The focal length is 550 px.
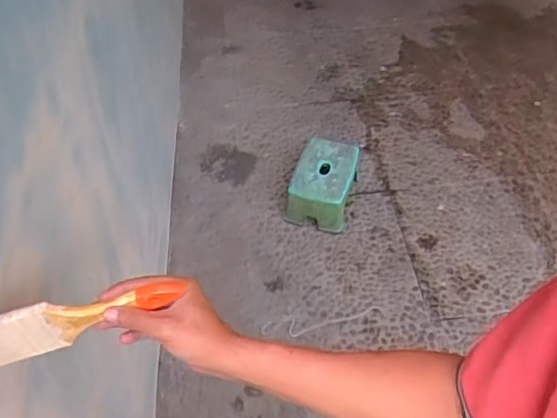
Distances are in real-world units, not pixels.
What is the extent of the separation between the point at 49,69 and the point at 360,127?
142.3 centimetres

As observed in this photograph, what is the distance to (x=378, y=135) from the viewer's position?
2078mm

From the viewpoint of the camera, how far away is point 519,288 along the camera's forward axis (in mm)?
1639

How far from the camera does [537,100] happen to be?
217.5 cm

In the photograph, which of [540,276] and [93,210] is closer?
[93,210]

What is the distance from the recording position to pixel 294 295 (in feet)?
5.444

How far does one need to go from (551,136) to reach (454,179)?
433mm

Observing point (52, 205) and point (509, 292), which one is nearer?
point (52, 205)

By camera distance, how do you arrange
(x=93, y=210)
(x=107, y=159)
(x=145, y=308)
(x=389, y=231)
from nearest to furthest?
(x=145, y=308) → (x=93, y=210) → (x=107, y=159) → (x=389, y=231)

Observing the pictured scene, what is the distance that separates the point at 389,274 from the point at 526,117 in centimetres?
90.5

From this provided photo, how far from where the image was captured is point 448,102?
216.8 cm

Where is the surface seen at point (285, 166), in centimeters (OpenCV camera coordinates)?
(2.4, -15.6, 202.7)

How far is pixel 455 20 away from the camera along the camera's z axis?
2435 millimetres

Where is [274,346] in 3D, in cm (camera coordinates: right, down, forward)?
(-0.4, 13.2, 53.6)

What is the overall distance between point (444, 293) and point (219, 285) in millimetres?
692

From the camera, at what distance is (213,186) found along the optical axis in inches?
76.21

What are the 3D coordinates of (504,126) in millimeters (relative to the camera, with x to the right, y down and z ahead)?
(837, -305, 2083)

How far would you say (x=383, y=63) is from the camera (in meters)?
2.390

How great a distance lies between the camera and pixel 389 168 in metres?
1.968

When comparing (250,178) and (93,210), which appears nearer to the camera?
(93,210)

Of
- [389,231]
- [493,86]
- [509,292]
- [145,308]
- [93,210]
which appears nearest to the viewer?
[145,308]

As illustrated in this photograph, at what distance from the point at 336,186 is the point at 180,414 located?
2.644 ft

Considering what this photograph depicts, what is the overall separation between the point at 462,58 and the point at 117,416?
1.945m
